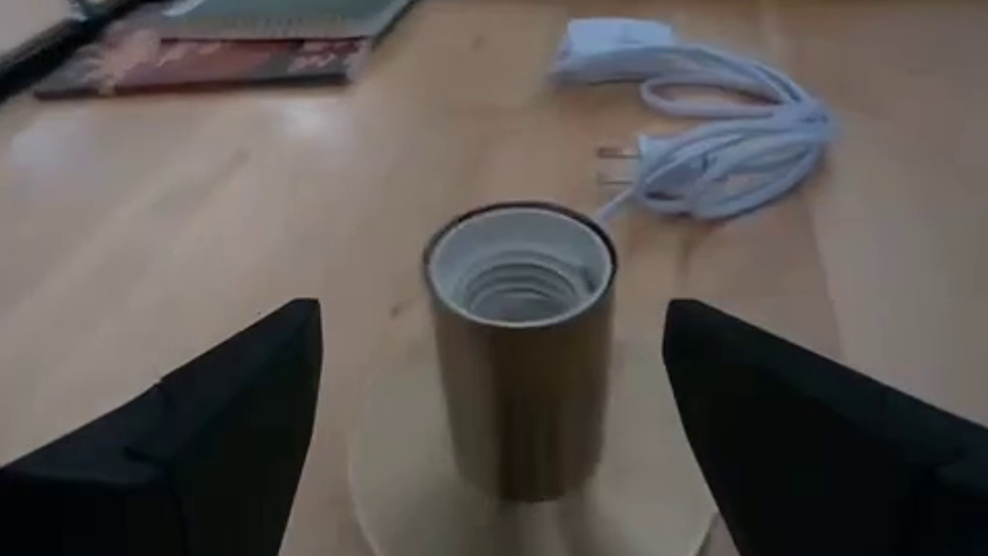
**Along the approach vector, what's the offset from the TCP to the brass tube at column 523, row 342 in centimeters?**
2.4

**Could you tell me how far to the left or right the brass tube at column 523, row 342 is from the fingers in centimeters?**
right 0.9

